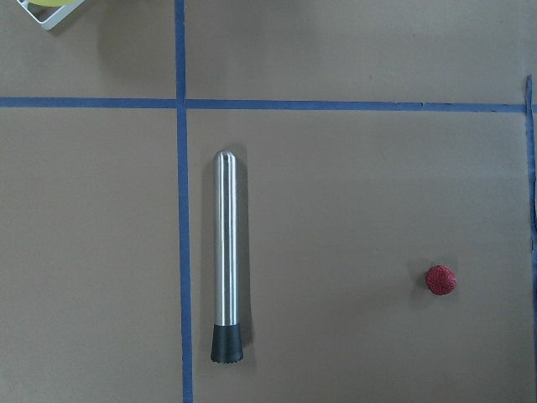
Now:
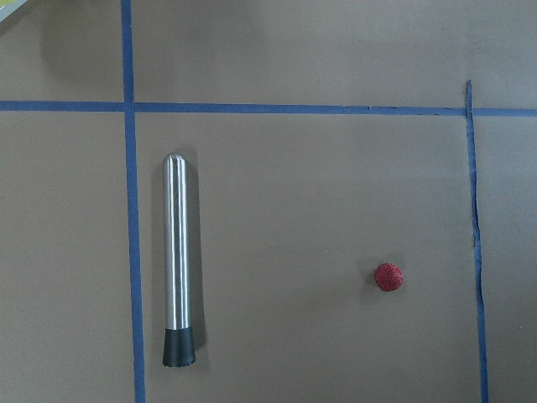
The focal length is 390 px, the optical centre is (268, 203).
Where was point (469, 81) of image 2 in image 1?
[529, 76]
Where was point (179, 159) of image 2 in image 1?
[230, 155]
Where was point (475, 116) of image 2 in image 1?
[535, 113]
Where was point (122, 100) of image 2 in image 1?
[174, 97]
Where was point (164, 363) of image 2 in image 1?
[213, 359]
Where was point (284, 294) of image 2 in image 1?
[331, 294]
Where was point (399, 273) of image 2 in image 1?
[453, 276]
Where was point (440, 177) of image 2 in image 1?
[496, 177]
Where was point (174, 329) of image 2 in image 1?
[222, 325]
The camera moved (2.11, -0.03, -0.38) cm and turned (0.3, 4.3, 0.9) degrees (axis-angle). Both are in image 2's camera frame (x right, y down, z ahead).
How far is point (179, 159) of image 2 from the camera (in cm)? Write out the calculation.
In image 1: (230, 155)
Lens distortion: small
With the camera's turn undone = (230, 155) rotated by (-0.3, -4.3, -0.9) degrees = (199, 157)
Disparity in x = 199 - 179 = 20 px
Pixels from centre = 199 - 268 = -69 px
Depth = (focal length * move right - pixels from centre * move ahead) / disparity = (390 * 2.11 - (-69) * (-0.38)) / 20 = (822.9 - 26.22) / 20 = 796.68 / 20 = 39.8 cm
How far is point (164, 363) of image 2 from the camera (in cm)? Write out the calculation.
In image 1: (213, 359)
Lens distortion: small
With the camera's turn undone = (213, 359) rotated by (-0.3, -4.3, -0.9) degrees = (185, 365)
Disparity in x = 185 - 164 = 21 px
Pixels from centre = 185 - 268 = -83 px
Depth = (focal length * move right - pixels from centre * move ahead) / disparity = (390 * 2.11 - (-83) * (-0.38)) / 21 = (822.9 - 31.54) / 21 = 791.36 / 21 = 37.7 cm
